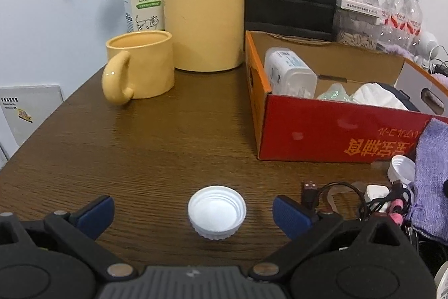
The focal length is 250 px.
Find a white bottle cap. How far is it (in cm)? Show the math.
Location: (216, 208)
Endpoints: (189, 216), (246, 208)
Apparent size = sqrt((246 - 189)^2 + (216 - 208)^2) = 58 px
True size: about 4.1 cm
Distance from the camera = focal length * true size / apparent size = 250 * 4.1 / 58 = 17.7 cm
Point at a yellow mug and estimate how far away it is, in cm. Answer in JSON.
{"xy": [138, 68], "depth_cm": 31.4}
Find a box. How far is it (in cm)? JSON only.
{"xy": [294, 129], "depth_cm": 20.4}
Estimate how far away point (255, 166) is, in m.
0.229
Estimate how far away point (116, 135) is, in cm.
27.6
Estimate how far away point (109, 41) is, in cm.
33.2
